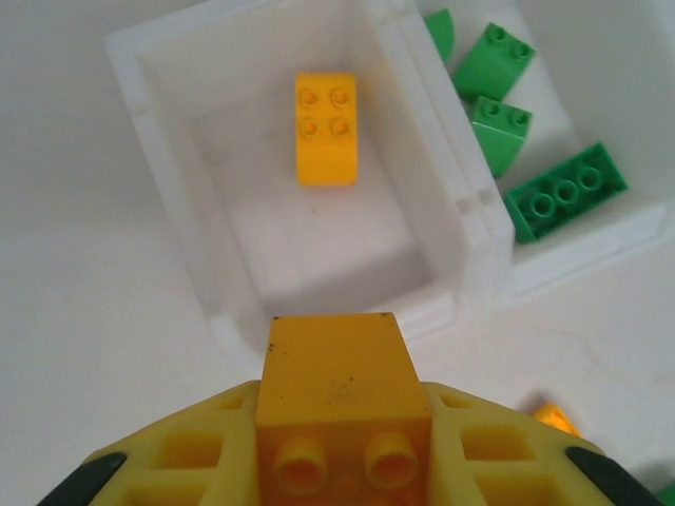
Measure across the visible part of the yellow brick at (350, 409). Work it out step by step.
Actual size ~ 3.0 cm
Opposite edges: (256, 409), (429, 409)
Apparent size = 429 - 256 = 173 px
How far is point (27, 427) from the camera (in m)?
0.234
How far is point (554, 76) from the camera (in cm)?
25.4
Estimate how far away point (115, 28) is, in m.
0.255
